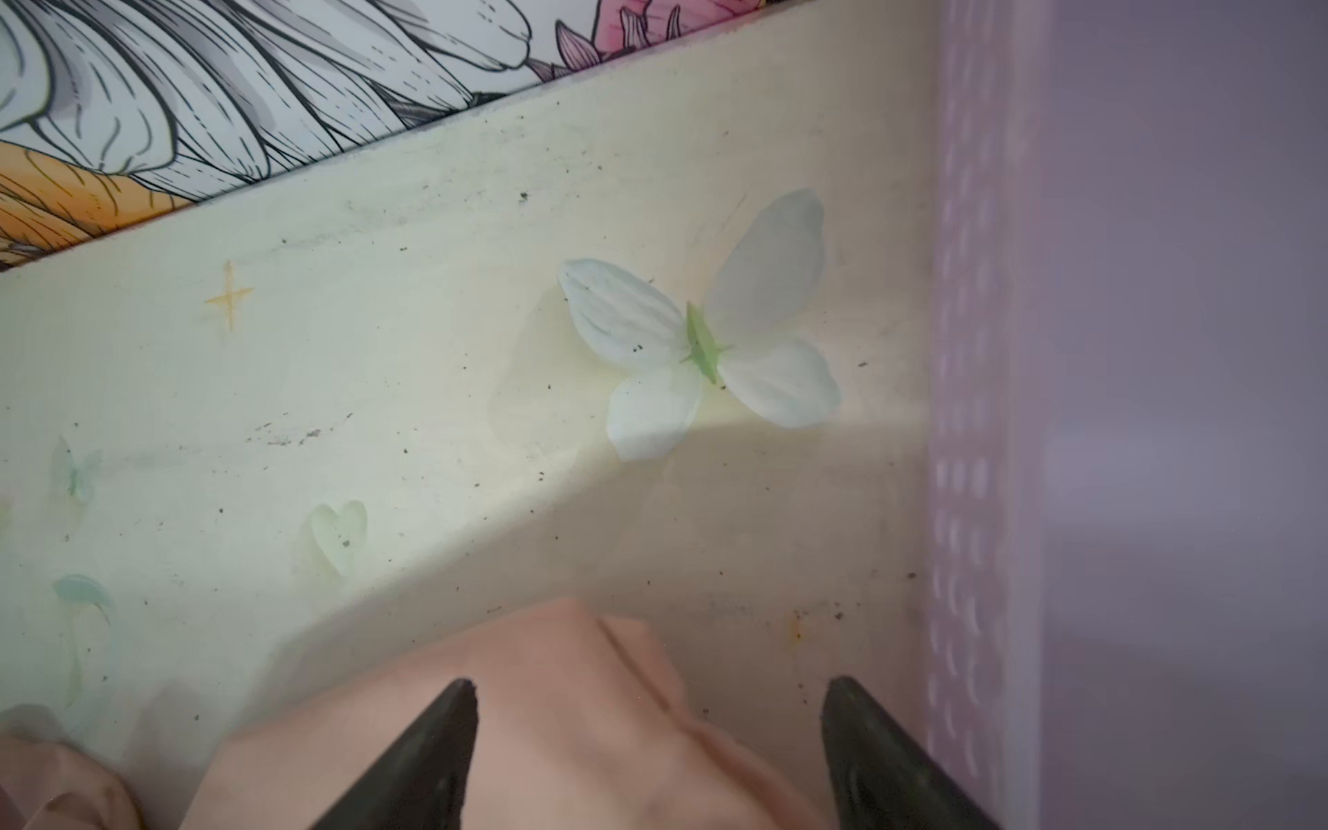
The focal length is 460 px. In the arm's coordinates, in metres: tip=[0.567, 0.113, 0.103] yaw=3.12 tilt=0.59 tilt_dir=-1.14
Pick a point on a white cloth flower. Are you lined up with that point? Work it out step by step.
White cloth flower: at (690, 345)
Spot straight below the gripper: (710, 590)
Offset right in the image ≈ -0.007 m
Offset up in the image ≈ 0.089 m
Image right, in the arm's axes = (cos(yaw), sin(yaw)) = (cos(3.12), sin(3.12)) = (-1.000, 0.022)
Image up, in the arm's axes = (-sin(yaw), cos(yaw)) = (-0.022, -1.000)
Move = offset right × image right + offset up × image up = -0.007 × (-1.000, 0.022) + 0.089 × (-0.022, -1.000) = (0.005, -0.089) m
Target = tip + move = (0.567, 0.113) + (0.005, -0.089) = (0.572, 0.024) m
Distance to move = √(0.005² + (-0.089)²) = 0.089 m
Lined up (within 0.02 m)? 0.089 ≥ 0.02, so no
